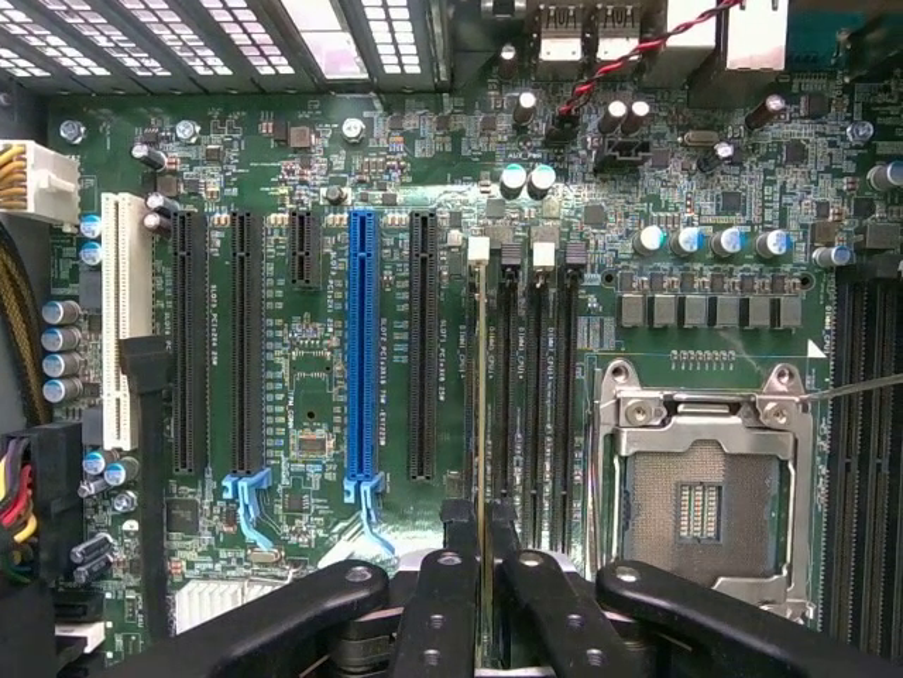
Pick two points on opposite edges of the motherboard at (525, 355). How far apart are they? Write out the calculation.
Physical size ≈ 26.9 cm
Edges: (60, 379), (833, 340)
Size in pixels = √((833 − 60)² + (379 − 340)²) = 774 px
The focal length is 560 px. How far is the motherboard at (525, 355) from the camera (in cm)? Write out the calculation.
Depth = focal length × physical size ÷ size in pixels = 560 × 26.9 ÷ 774 = 19.5 cm
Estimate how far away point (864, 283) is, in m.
0.182
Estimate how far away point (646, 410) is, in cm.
18.6
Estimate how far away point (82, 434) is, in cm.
19.8
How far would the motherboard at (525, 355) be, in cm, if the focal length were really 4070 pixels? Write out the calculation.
Depth = focal length × physical size ÷ size in pixels = 4070 × 26.9 ÷ 774 = 141.5 cm
